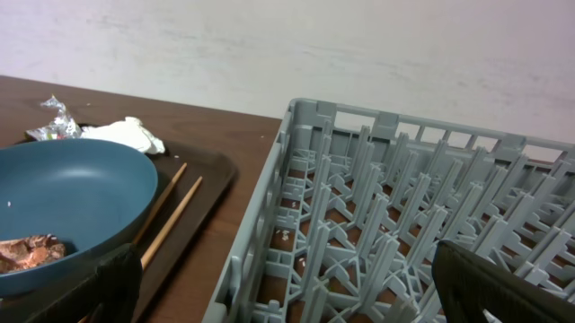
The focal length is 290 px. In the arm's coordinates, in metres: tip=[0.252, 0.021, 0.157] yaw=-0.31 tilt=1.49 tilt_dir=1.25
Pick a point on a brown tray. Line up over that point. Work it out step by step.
Brown tray: at (210, 165)
Going straight down, the gripper lands: below the image
Error right in the image ≈ -0.098 m
Error up in the image ≈ 0.308 m
Image right, in the arm's axes = (cos(yaw), sin(yaw)) = (cos(-0.31), sin(-0.31)) = (0.952, -0.305)
Image up, in the arm's axes = (-sin(yaw), cos(yaw)) = (0.305, 0.952)
Move = error right · image right + error up · image up = -0.098 · (0.952, -0.305) + 0.308 · (0.305, 0.952) = (0.001, 0.323) m
Target = tip + move = (0.252, 0.021) + (0.001, 0.323) = (0.253, 0.344) m
Distance to move = √(0.001² + 0.323²) = 0.323 m
Lined up before the move (within 0.02 m)? 0.323 ≥ 0.02, so no
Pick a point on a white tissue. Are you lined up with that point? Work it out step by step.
White tissue: at (127, 133)
Going straight down, the gripper lands: below the image
Error right in the image ≈ -0.221 m
Error up in the image ≈ 0.319 m
Image right, in the arm's axes = (cos(yaw), sin(yaw)) = (cos(-0.31), sin(-0.31)) = (0.952, -0.305)
Image up, in the arm's axes = (-sin(yaw), cos(yaw)) = (0.305, 0.952)
Move = error right · image right + error up · image up = -0.221 · (0.952, -0.305) + 0.319 · (0.305, 0.952) = (-0.113, 0.371) m
Target = tip + move = (0.252, 0.021) + (-0.113, 0.371) = (0.139, 0.392) m
Distance to move = √((-0.113)² + 0.371²) = 0.388 m
Lined up (within 0.02 m)? 0.388 ≥ 0.02, so no
